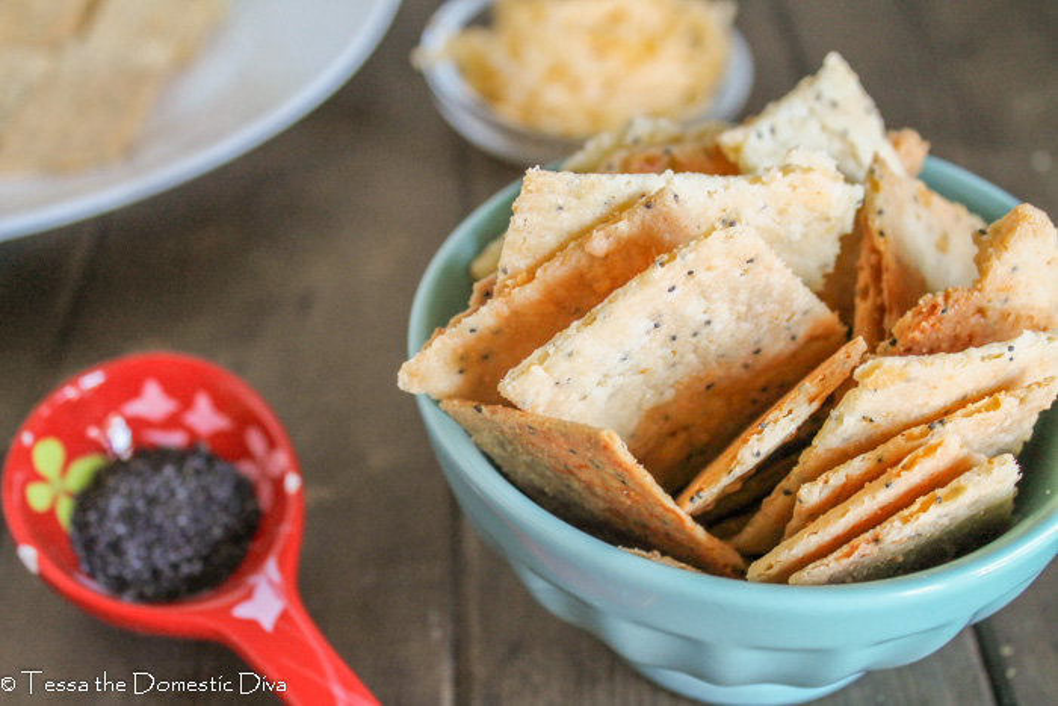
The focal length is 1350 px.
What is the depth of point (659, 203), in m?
0.186
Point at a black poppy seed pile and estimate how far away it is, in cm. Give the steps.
Pixel: (163, 523)
Opposite edges: (73, 544), (256, 502)
Size in pixels = sqrt((256 - 73)^2 + (544 - 502)^2) = 188 px
Real size ≈ 3.3 cm
Distance from the camera = focal length * real size / size in pixels = 1350 * 3.3 / 188 = 23.7 cm
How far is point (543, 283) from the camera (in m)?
0.190
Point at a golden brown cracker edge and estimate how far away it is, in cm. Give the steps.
Pixel: (590, 481)
Opposite edges: (442, 402), (744, 566)
Size in pixels = sqrt((744 - 442)^2 + (566 - 402)^2) = 344 px
Real size ≈ 4.8 cm
Distance from the camera = focal length * real size / size in pixels = 1350 * 4.8 / 344 = 18.8 cm
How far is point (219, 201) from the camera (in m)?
0.317
